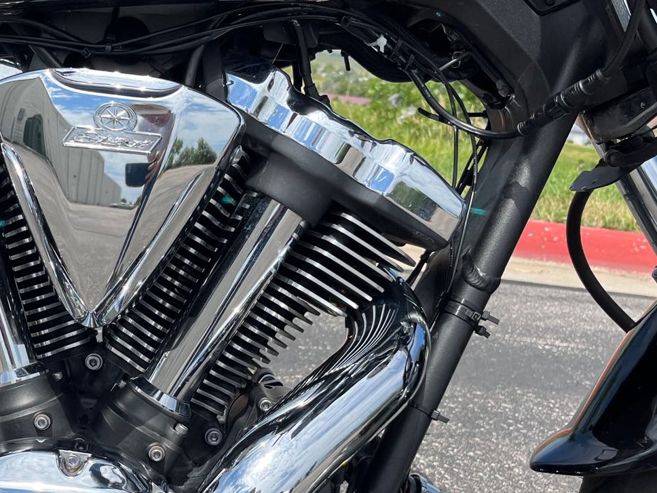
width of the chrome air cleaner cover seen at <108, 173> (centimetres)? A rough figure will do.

Looks like 23 centimetres.

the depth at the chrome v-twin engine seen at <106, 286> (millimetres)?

Estimated at 1318 millimetres.

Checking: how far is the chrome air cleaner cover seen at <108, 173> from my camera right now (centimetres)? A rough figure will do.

Somewhere near 128 centimetres.

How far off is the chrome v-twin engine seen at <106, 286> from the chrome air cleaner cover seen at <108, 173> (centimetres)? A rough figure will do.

Just about 11 centimetres.

